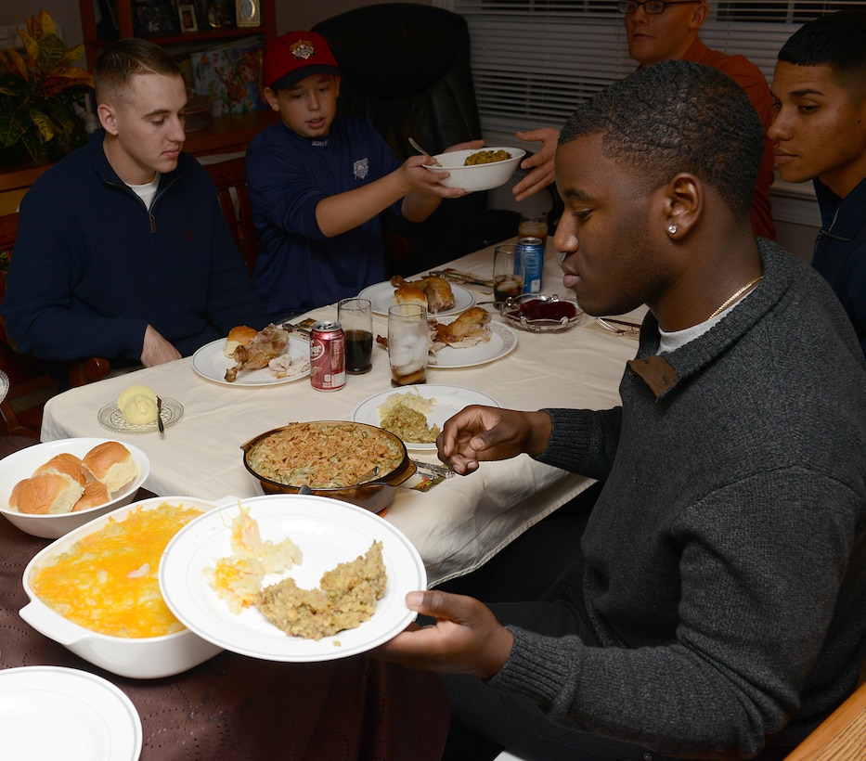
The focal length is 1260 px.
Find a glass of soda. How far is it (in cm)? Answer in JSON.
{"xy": [407, 343], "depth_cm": 201.6}
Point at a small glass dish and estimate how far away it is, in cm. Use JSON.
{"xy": [541, 312], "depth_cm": 229.5}
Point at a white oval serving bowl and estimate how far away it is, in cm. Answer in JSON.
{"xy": [108, 645], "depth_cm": 141.3}
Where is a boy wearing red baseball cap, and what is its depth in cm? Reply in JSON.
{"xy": [325, 185], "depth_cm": 277.5}
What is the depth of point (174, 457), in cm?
183.4
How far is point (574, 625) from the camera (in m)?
1.760
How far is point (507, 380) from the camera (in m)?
2.084
